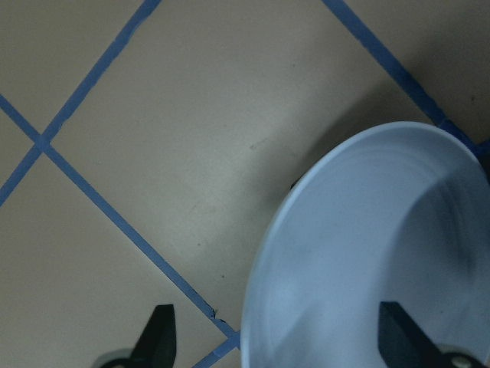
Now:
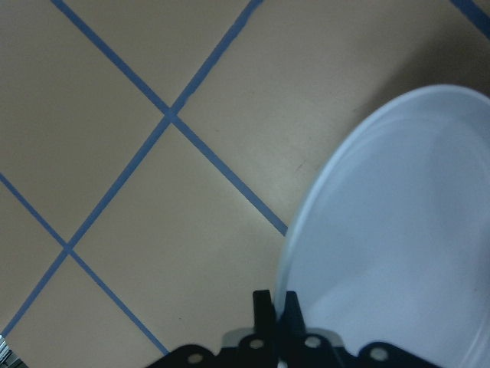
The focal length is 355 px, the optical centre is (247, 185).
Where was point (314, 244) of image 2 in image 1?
hidden
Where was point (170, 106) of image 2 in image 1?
[41, 132]
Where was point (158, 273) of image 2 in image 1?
[31, 331]
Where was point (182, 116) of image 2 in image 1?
[56, 144]
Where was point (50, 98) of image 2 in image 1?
out of view
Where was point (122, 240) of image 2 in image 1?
out of view
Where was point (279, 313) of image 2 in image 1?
on the gripper
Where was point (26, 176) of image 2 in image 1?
out of view
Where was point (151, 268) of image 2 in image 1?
[24, 325]
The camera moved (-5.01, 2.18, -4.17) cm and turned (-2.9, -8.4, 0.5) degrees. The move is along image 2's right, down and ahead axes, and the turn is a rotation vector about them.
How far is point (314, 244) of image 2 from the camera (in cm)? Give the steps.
In image 1: hidden, so can't triangulate
Depth ≈ 18.7 cm
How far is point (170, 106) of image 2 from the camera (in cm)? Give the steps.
In image 1: (41, 132)
Lens distortion: small
Without the rotation = (41, 132) rotated by (2.9, 8.4, -0.5) degrees = (104, 119)
Disparity in x = 104 - 170 = -66 px
Pixels from centre = 104 - 247 = -143 px
Depth = (focal length * move right - pixels from centre * move ahead) / disparity = (355 * (-5.01) - (-143) * (-4.17)) / (-66) = (-1778.55 - 596.31) / (-66) = -2374.86 / (-66) = 36.0 cm
